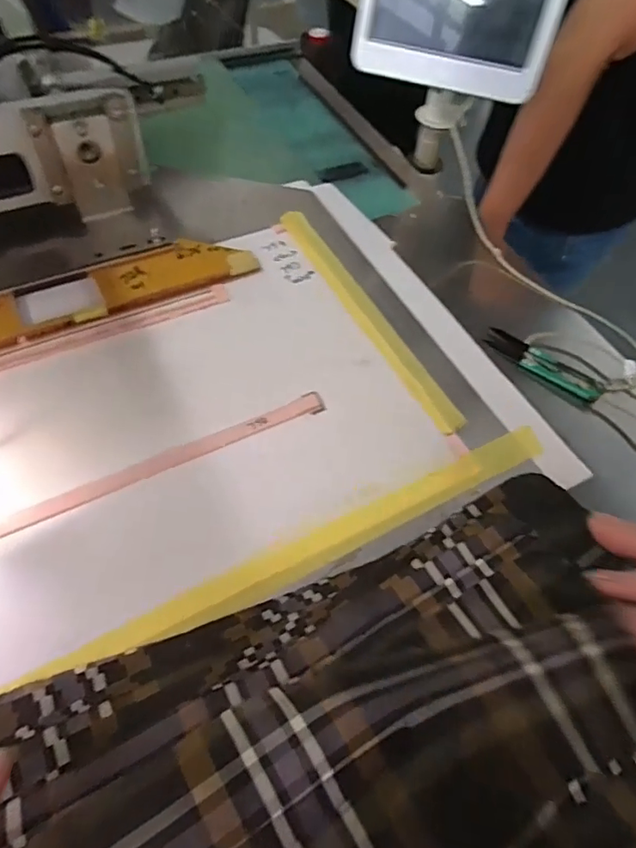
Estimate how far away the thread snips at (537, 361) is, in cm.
44.9
